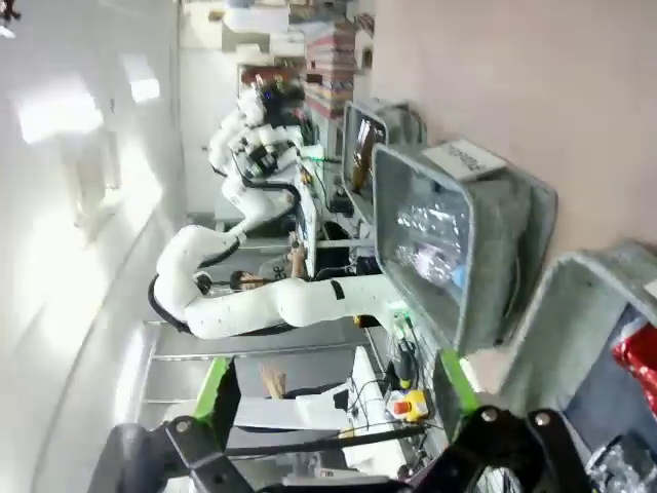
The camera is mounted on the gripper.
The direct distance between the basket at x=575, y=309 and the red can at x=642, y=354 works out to 92 millimeters.
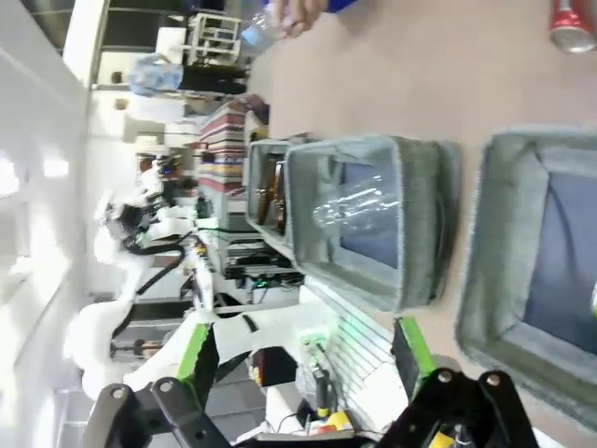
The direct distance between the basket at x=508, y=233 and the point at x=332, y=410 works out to 814 millimeters.
